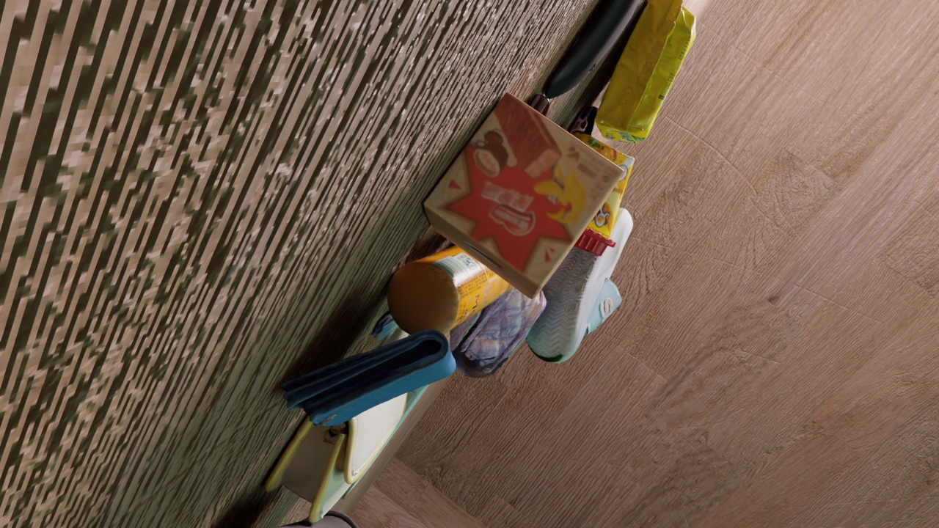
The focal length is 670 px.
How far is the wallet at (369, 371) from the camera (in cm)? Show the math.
Opposite edges: (287, 406), (448, 342)
Actual size ~ 11.9 cm
Size in the image = sqrt((448 - 287)**2 + (406 - 342)**2) = 173 px
Distance = focal length * actual size / size in the image = 670 * 11.9 / 173 = 46.1 cm
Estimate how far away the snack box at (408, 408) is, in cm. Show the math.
Opposite edges: (420, 387), (342, 499)
Actual size ~ 16.9 cm
Size in the image = sqrt((420 - 342)**2 + (499 - 387)**2) = 136 px
Distance = focal length * actual size / size in the image = 670 * 16.9 / 136 = 83.3 cm
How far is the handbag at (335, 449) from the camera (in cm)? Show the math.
Opposite edges: (407, 391), (307, 520)
Actual size ~ 14.8 cm
Size in the image = sqrt((407 - 307)**2 + (520 - 391)**2) = 163 px
Distance = focal length * actual size / size in the image = 670 * 14.8 / 163 = 60.8 cm
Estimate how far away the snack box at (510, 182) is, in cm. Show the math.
Opposite edges: (562, 127), (471, 256)
Actual size ~ 10.7 cm
Size in the image = sqrt((562 - 471)**2 + (256 - 127)**2) = 158 px
Distance = focal length * actual size / size in the image = 670 * 10.7 / 158 = 45.4 cm
